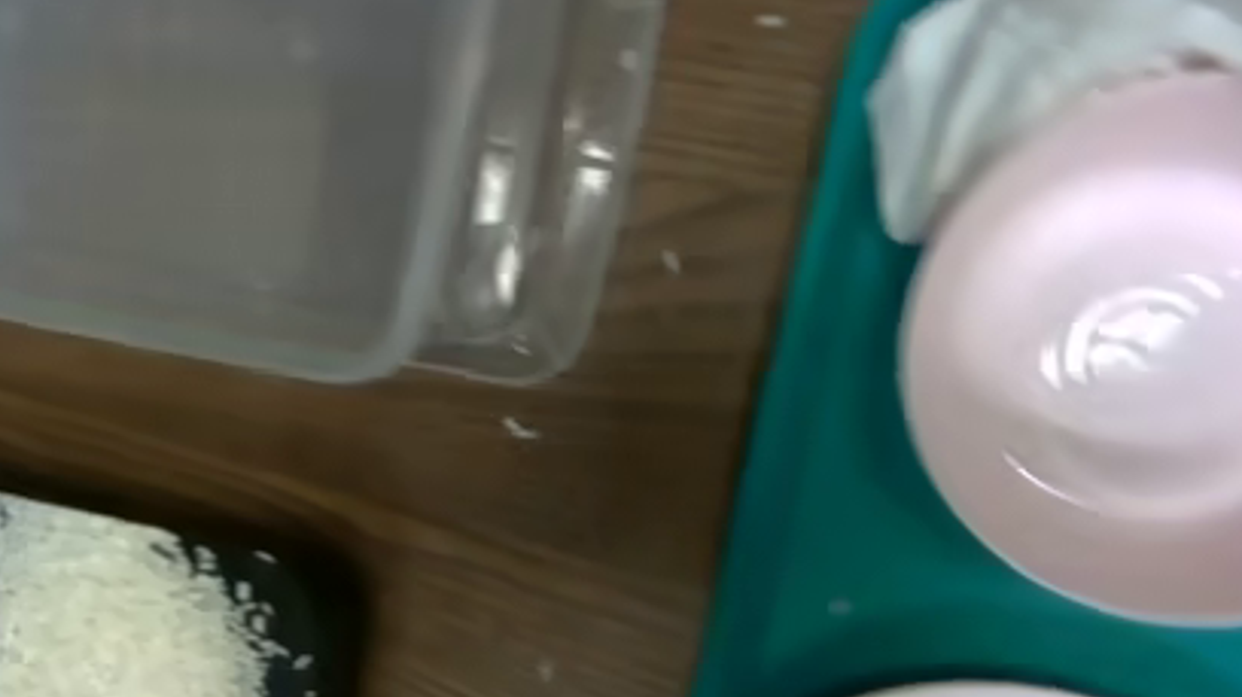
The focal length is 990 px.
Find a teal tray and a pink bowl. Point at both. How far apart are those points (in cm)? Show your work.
Teal tray: at (869, 601), depth: about 28.6 cm
Pink bowl: at (1194, 345), depth: about 25.1 cm
Offset in the image plane: about 10.1 cm
Depth offset = 28.6 - 25.1 = 3.5 cm
Distance = sqrt(offset in the image plane^2 + depth offset^2) = sqrt(10.1^2 + 3.5^2) = 10.7 cm
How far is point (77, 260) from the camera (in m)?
0.359
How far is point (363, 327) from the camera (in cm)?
32.6
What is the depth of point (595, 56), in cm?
29.0
